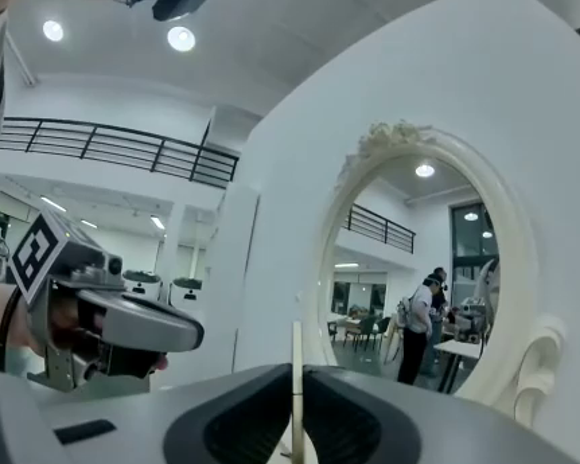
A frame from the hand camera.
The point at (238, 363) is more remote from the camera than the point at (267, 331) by 34 centimetres.
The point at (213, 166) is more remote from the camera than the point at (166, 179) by 52 centimetres.
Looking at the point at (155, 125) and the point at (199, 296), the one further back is the point at (155, 125).
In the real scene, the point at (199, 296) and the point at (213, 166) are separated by 252 centimetres, point to point.
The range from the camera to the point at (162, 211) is 385 centimetres.
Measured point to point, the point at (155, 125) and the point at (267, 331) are 452 centimetres apart.
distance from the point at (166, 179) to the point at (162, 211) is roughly 86 centimetres
